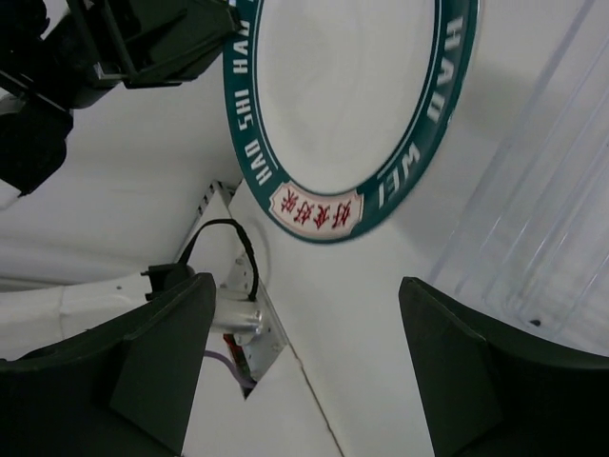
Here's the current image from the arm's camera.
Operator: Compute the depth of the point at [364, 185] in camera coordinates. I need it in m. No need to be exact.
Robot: The point at [364, 185] sits about 0.17 m away.
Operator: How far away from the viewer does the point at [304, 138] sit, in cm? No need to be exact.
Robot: I'd say 21 cm.
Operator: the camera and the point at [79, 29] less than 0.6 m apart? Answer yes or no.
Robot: yes
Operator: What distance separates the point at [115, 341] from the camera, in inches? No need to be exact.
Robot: It's roughly 3 in from the lens.
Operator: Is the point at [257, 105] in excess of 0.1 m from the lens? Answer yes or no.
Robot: yes
